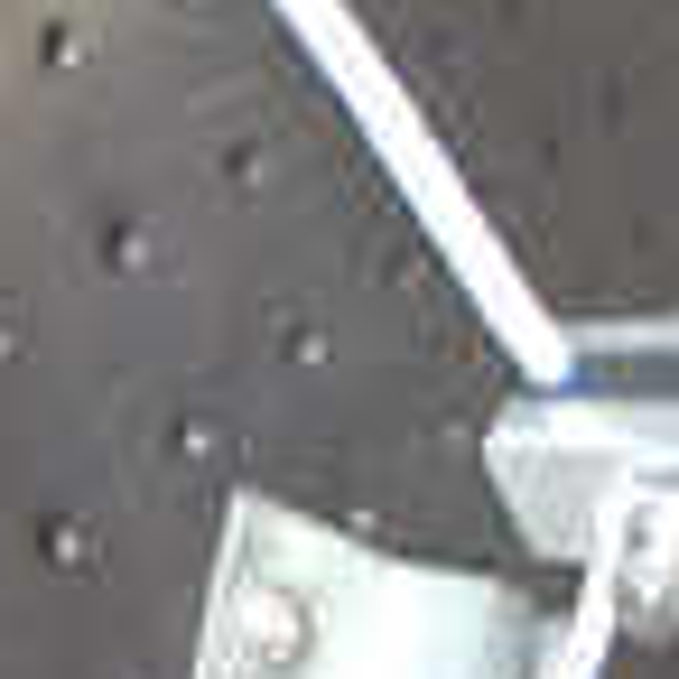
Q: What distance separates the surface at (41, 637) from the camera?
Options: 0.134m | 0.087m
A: 0.134m
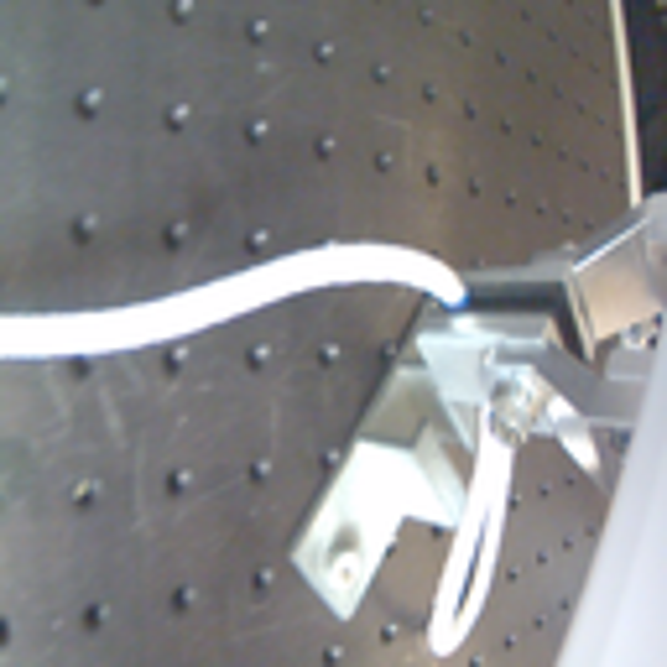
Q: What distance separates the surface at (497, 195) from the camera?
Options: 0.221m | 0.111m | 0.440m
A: 0.221m
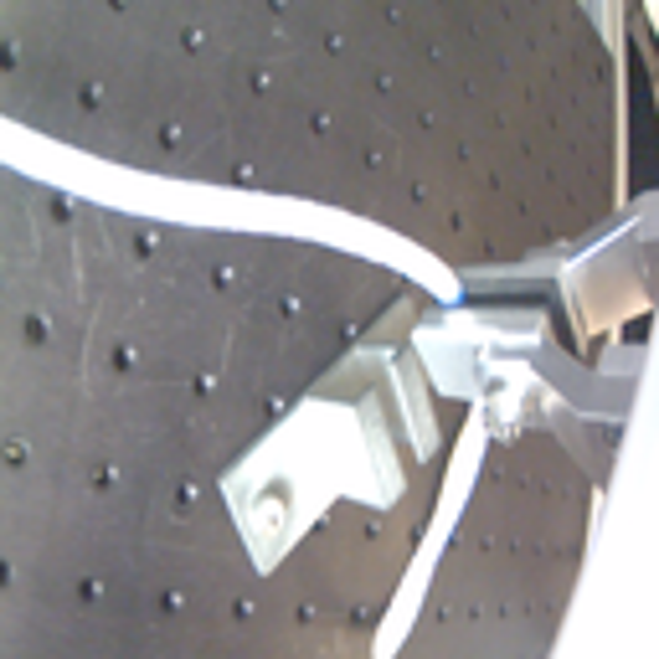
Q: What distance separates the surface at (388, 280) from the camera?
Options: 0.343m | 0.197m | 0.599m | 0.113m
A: 0.197m
